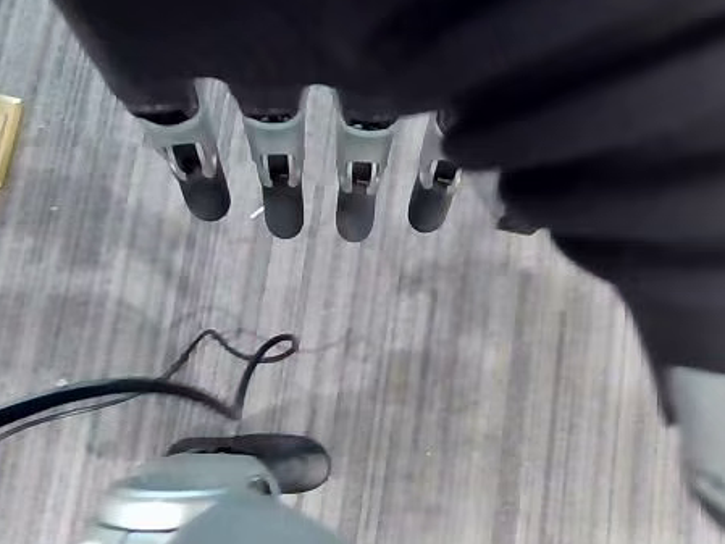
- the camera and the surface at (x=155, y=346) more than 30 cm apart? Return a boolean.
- True
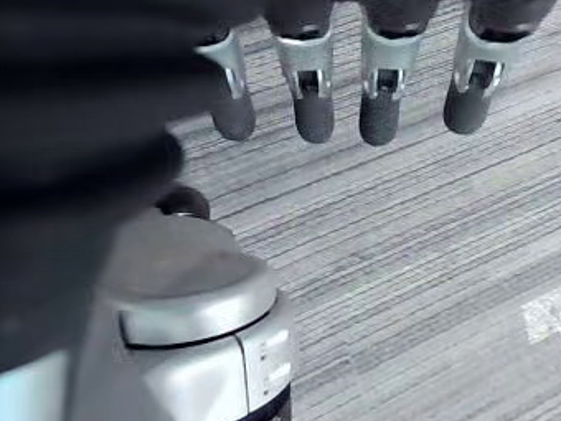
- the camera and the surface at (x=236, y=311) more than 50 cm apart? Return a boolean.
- False
